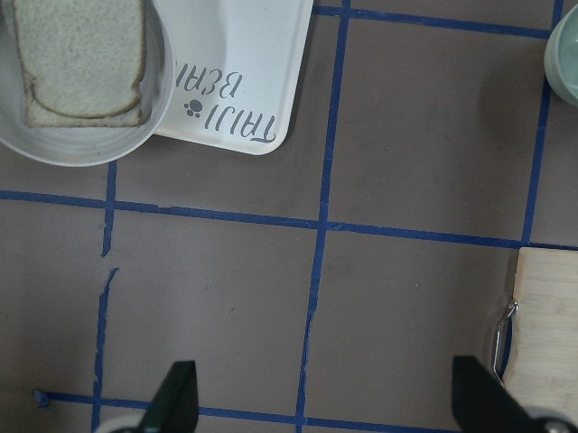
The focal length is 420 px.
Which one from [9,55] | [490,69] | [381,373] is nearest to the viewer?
[9,55]

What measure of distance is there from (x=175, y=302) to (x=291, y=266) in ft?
0.465

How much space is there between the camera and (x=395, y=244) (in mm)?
486

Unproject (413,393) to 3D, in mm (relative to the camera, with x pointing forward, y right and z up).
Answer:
(502, 143, -217)

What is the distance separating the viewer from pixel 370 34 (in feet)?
1.526

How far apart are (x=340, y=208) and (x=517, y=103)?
233mm

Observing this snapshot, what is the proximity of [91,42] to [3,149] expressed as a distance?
0.594 feet

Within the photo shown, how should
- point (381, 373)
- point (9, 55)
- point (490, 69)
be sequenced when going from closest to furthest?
point (9, 55) < point (490, 69) < point (381, 373)

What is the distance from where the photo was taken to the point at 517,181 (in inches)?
18.90

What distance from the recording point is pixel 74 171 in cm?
47.2

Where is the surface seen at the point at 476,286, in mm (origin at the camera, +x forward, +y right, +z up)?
(490, 214, -86)

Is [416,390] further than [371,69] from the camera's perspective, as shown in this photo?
Yes

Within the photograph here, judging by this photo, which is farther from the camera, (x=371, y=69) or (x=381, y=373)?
(x=381, y=373)

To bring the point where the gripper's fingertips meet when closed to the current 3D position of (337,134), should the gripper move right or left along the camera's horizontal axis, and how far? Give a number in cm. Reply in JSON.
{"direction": "right", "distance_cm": 3.8}

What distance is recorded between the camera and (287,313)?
493 mm

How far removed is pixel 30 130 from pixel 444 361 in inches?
20.72

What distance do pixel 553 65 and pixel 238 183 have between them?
0.356 metres

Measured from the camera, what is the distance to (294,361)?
0.498m

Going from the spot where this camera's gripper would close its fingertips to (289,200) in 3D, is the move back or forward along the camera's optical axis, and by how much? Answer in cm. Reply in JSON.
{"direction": "forward", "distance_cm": 32.1}

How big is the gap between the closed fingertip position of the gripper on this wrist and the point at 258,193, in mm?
335

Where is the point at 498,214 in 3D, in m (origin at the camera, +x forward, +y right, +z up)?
(0.483, 0.237, -0.001)

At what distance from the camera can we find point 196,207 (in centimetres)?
48.0

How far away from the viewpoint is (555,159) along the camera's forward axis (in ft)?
1.568

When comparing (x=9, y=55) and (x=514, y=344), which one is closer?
(x=9, y=55)

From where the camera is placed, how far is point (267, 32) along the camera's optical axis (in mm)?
463

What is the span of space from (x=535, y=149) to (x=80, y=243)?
1.744 ft

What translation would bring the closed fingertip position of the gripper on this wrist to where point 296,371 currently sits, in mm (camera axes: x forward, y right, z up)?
(339, -8, -128)
